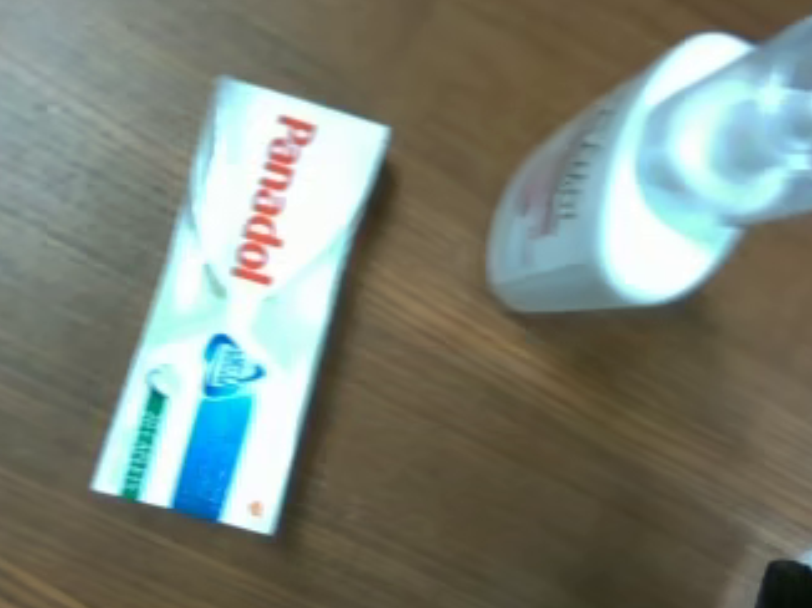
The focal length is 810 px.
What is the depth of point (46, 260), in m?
0.242
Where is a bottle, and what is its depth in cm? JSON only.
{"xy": [768, 130], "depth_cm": 12.6}
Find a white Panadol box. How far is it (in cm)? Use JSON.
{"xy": [203, 437], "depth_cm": 22.0}
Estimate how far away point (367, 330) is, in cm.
25.4
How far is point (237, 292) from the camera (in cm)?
21.9
